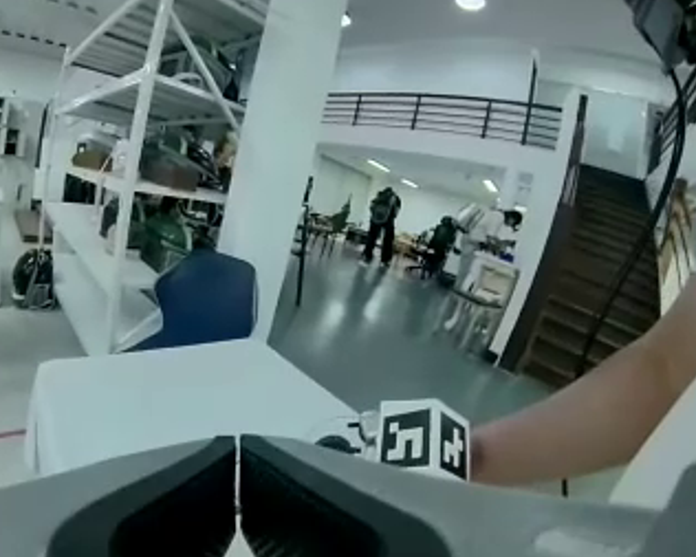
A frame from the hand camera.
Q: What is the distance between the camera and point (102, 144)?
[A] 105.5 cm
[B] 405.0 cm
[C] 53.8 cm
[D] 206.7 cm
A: D
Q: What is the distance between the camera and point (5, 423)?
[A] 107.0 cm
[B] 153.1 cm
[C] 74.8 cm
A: A
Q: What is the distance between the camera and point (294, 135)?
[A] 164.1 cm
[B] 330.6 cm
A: A
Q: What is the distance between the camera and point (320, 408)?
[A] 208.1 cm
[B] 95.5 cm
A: B
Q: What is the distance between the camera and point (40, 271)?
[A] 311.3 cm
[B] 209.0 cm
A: B
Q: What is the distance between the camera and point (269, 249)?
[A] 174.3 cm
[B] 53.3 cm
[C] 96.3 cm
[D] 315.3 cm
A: A
